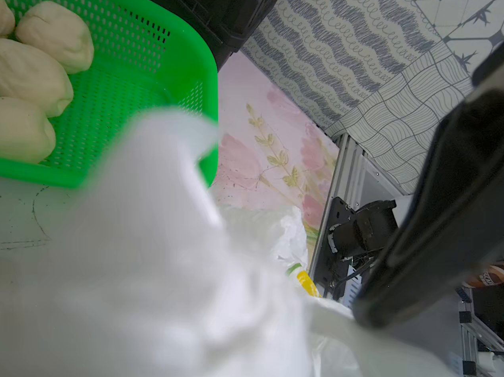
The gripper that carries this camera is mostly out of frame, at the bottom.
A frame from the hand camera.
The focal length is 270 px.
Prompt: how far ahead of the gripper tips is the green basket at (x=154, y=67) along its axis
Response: 40.7 centimetres

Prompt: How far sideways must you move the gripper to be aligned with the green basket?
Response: 14.5 centimetres to the left

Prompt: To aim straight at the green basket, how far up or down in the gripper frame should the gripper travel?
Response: 9.0 centimetres up

